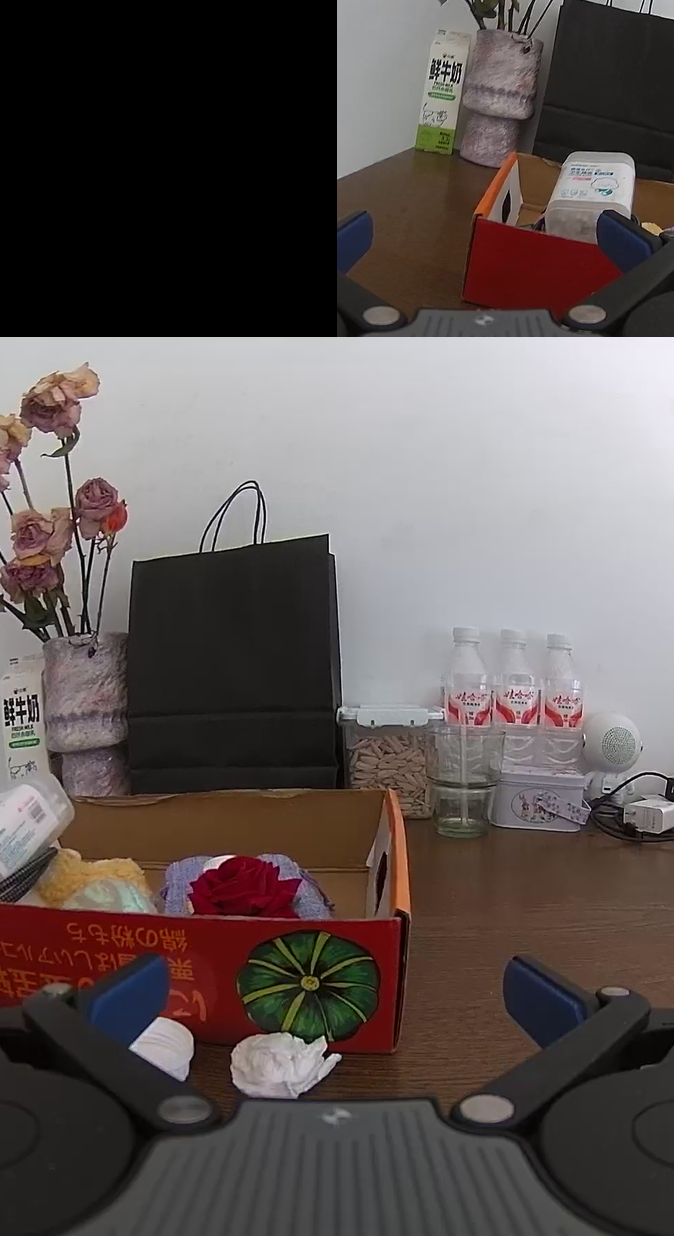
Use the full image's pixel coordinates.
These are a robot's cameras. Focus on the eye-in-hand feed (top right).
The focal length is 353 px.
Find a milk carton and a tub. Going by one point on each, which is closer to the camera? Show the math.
Milk carton: at (444, 94), depth ≈ 64.6 cm
Tub: at (591, 195), depth ≈ 24.3 cm
Depths: 24.3 < 64.6
Closer: tub
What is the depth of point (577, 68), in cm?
57.9
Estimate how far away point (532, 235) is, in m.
0.211
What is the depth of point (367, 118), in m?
0.788
